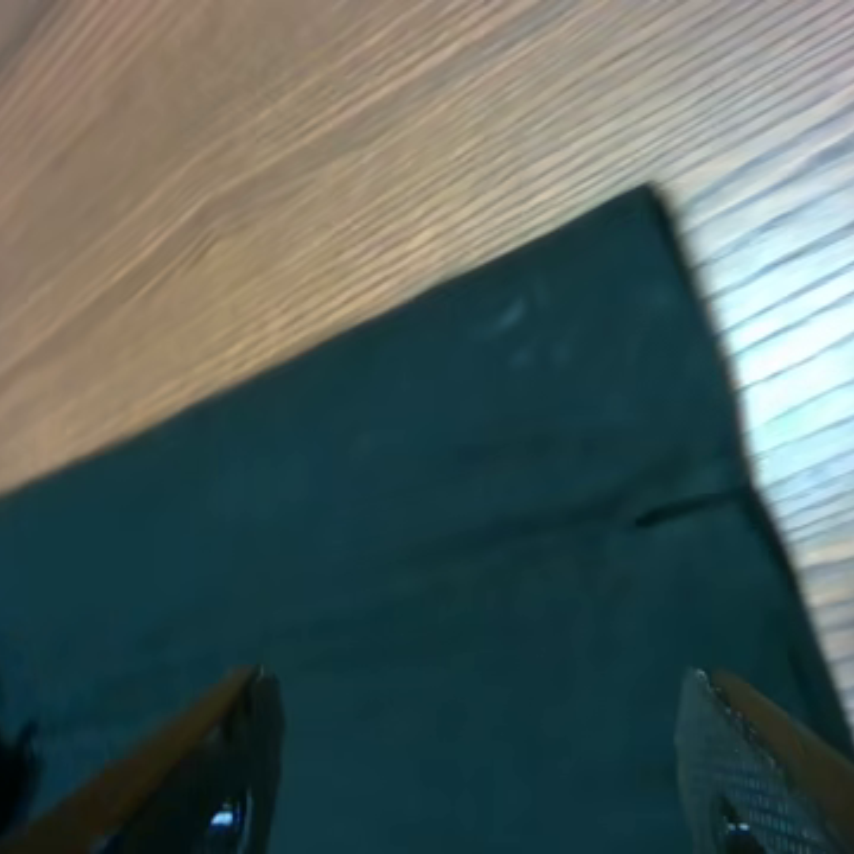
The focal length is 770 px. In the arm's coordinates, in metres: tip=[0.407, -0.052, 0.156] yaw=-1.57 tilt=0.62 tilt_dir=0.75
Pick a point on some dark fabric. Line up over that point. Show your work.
Dark fabric: pixel (444, 525)
Going straight down, the gripper lands at: (706, 540)
Error right in the picture ~ -0.094 m
Error up in the picture ~ -0.001 m
Picture right, in the arm's axes = (cos(yaw), sin(yaw)) = (cos(-1.57), sin(-1.57)) = (0.001, -1.000)
Picture up, in the arm's axes = (-sin(yaw), cos(yaw)) = (1.000, 0.001)
Move = error right * picture right + error up * picture up = -0.094 * (0.001, -1.000) + (-0.001) * (1.000, 0.001) = (-0.001, 0.094) m
New position = tip + move = (0.407, -0.052) + (-0.001, 0.094) = (0.406, 0.042) m
Length of the move = sqrt((-0.001)**2 + 0.094**2) = 0.094 m
Lined up before the move (within 0.02 m)? 0.094 >= 0.02, so no
